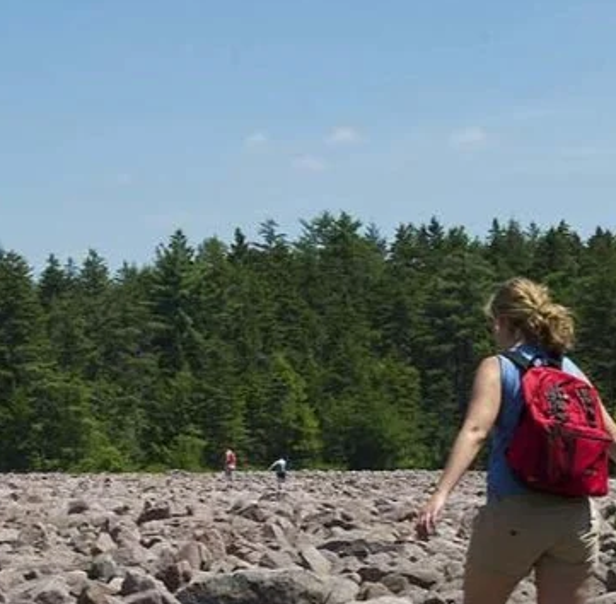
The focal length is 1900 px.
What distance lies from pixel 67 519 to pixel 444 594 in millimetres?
10402

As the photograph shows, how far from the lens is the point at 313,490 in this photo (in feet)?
125

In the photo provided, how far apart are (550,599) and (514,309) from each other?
1116 millimetres

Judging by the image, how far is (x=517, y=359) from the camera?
7.15 m

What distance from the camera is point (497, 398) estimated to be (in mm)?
6955

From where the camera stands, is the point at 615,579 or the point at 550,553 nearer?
the point at 550,553

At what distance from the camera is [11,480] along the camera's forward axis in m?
43.7

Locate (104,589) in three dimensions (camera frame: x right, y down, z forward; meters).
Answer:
(-1.51, 2.14, 14.01)

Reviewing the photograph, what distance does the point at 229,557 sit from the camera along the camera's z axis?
717 inches

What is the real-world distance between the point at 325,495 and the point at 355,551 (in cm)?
1563

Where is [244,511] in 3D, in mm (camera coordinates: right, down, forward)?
(-833, 2766, 25016)

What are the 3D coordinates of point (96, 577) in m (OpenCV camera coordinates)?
(-1.79, 2.33, 15.91)

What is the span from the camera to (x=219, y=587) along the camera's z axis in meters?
14.2

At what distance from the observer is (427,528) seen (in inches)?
270

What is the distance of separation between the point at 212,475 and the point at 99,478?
8328mm

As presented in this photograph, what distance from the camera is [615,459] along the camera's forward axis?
7612 mm

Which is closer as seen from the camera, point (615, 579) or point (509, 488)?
point (509, 488)

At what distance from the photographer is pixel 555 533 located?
7089 millimetres

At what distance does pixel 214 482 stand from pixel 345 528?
25.5 meters

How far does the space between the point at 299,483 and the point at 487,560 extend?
36.3 m
